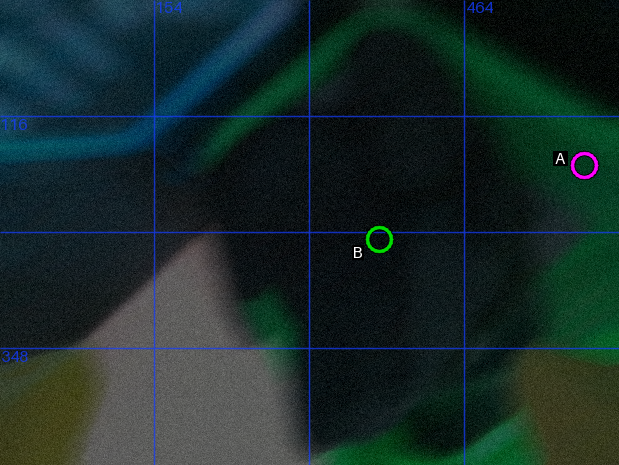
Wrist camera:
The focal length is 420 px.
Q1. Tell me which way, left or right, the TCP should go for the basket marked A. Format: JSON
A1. {"estimate": "right"}

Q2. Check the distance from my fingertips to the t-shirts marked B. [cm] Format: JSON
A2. {"estimate_cm": 16.6}

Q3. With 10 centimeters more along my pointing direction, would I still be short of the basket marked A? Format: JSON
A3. {"estimate": true}

